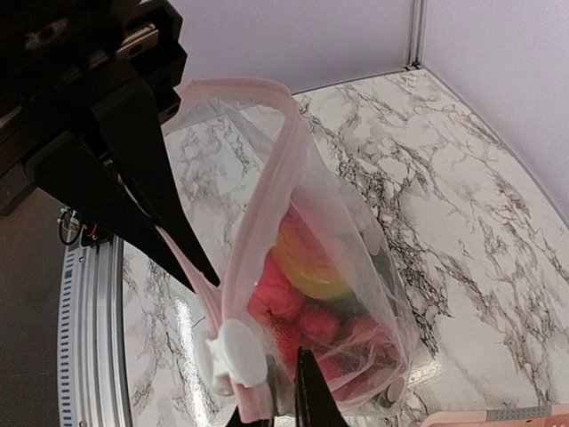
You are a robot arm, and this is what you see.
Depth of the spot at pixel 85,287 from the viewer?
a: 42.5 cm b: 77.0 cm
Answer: a
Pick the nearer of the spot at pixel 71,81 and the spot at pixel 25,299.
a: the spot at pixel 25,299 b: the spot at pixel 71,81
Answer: b
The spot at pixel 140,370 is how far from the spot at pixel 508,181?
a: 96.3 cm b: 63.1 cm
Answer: b
